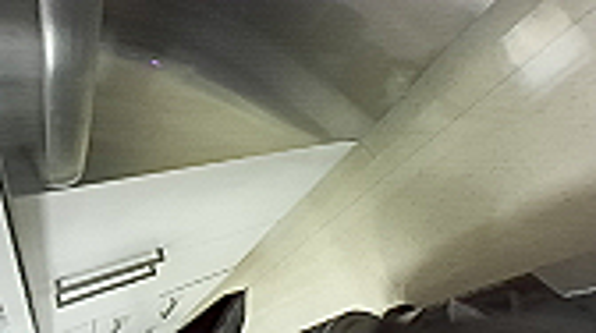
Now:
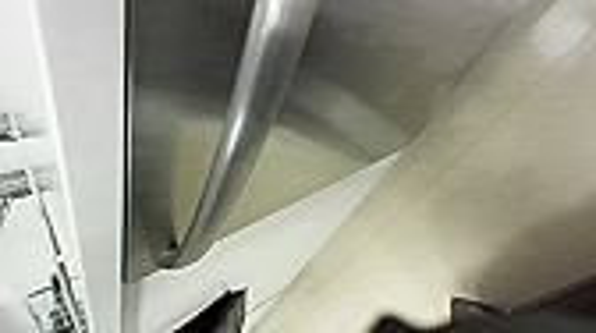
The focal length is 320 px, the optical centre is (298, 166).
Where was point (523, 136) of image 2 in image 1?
[468, 144]
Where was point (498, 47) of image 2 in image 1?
[459, 53]
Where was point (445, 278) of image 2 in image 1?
[379, 275]
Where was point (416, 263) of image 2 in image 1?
[356, 258]
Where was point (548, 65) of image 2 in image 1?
[500, 77]
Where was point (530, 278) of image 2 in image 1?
[453, 284]
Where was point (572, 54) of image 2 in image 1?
[524, 70]
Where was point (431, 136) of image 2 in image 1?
[387, 133]
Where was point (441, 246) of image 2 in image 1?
[381, 243]
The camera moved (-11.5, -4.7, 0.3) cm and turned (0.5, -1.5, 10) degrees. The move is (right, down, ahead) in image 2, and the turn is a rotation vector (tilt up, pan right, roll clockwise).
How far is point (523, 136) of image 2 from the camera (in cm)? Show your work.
Match in image 1: (468, 144)
Lens distortion: small
Without the rotation = (468, 144) rotated by (-0.5, 1.5, -10) degrees = (472, 116)
Disparity in x = 472 - 523 = -51 px
Pixels from centre = 472 - 298 = 174 px
Depth = (focal length × move right - pixels from centre × move ahead) / disparity = (320 × (-11.5) - 174 × 0.3) / (-51) = (-3680 - 52.2) / (-51) = -3732.2 / (-51) = 73.2 cm
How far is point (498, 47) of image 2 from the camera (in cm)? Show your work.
Match in image 1: (459, 53)
Lens distortion: small
Without the rotation = (459, 53) rotated by (-0.5, 1.5, -10) degrees = (447, 28)
Disparity in x = 447 - 498 = -51 px
Pixels from centre = 447 - 298 = 149 px
Depth = (focal length × move right - pixels from centre × move ahead) / disparity = (320 × (-11.5) - 149 × 0.3) / (-51) = (-3680 - 44.7) / (-51) = -3724.7 / (-51) = 73.0 cm
